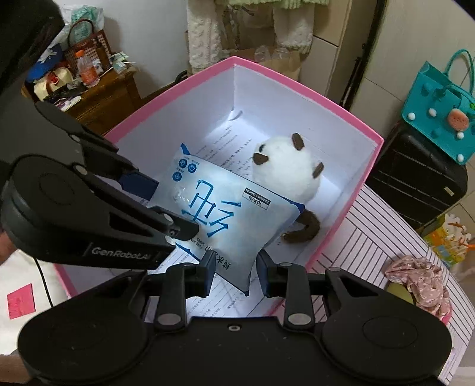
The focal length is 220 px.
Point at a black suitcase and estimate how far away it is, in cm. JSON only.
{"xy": [413, 175], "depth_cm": 56.1}
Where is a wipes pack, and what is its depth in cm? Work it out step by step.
Pixel: (240, 216)
Edges: (190, 254), (242, 177)
Apparent span = sqrt((242 - 190)^2 + (254 - 177)^2) = 93 px
True span: about 7.3 cm
Distance from the camera = focal length * true span / apparent span = 220 * 7.3 / 93 = 17.3 cm
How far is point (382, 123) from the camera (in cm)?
72.7
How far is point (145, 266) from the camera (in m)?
0.100
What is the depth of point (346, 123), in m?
0.191
